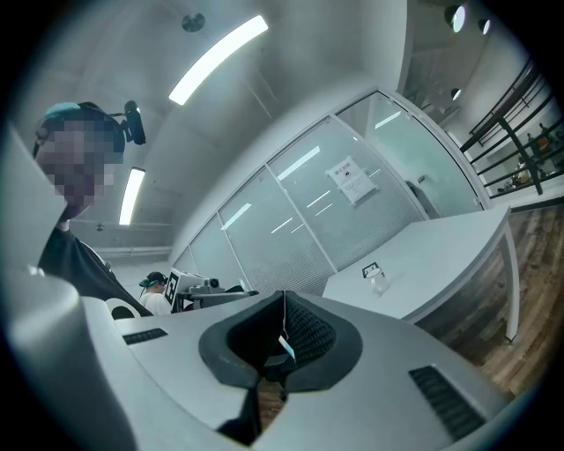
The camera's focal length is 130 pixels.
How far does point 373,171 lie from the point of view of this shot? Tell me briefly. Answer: Somewhere near 4.0 ft.
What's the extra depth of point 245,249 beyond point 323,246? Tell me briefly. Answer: It's 1.3 ft deeper.
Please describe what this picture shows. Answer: A wide-angle view from a gripper shows an indoor space with a white table, glass partitions, ceiling lights, a person wearing head-mounted gear on the left and another person in the background.
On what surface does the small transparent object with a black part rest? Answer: The small transparent object rests on the white table.
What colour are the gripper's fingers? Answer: Black.
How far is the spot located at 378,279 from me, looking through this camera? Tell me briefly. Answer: Roughly 1.6 ft.
